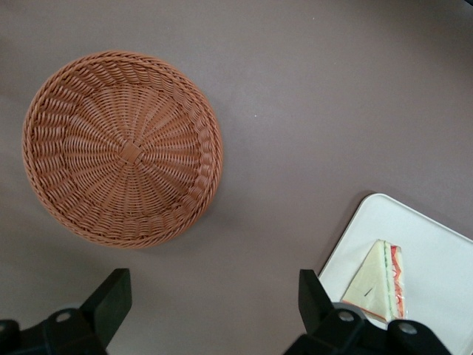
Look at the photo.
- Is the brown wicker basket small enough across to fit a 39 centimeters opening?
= yep
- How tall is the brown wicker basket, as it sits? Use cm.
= 5.7
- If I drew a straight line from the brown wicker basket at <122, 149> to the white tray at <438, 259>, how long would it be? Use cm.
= 61.7
